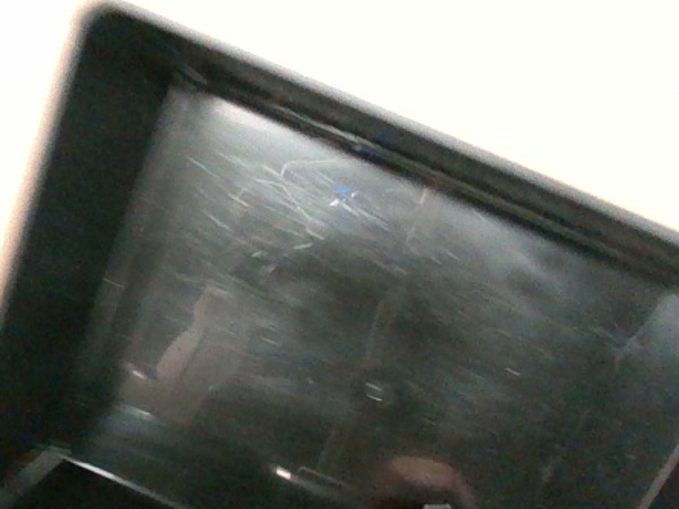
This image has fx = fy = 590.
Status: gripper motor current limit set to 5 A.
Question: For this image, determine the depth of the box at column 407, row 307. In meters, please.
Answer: 0.299 m or so.

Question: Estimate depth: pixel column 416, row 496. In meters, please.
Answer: The camera is 0.314 m from pixel column 416, row 496.

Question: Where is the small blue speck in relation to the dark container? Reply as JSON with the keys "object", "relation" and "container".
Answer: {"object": "small blue speck", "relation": "in", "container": "dark container"}

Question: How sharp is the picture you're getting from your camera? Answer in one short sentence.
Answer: The picture is blurry and grainy.

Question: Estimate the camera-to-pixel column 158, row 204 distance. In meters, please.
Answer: Its depth is about 0.296 m.

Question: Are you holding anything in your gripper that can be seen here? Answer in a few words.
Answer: Nothing that can be seen.

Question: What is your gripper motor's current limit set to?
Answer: 5 A

